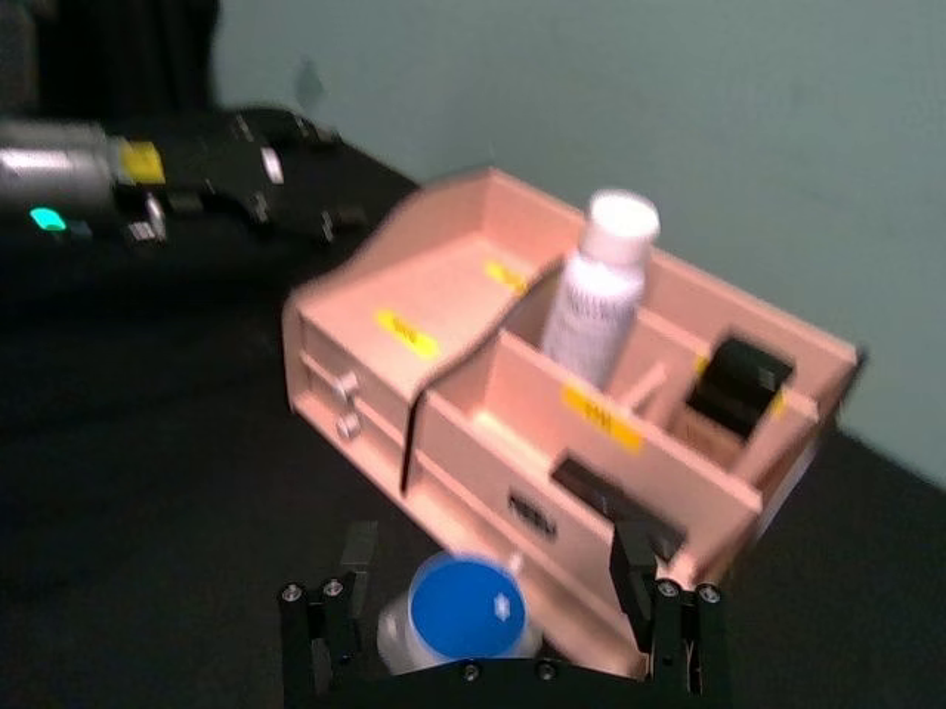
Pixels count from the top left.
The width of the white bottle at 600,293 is 4.2 cm.
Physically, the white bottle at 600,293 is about 9.8 cm in length.
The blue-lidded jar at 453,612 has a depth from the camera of 25.7 cm.
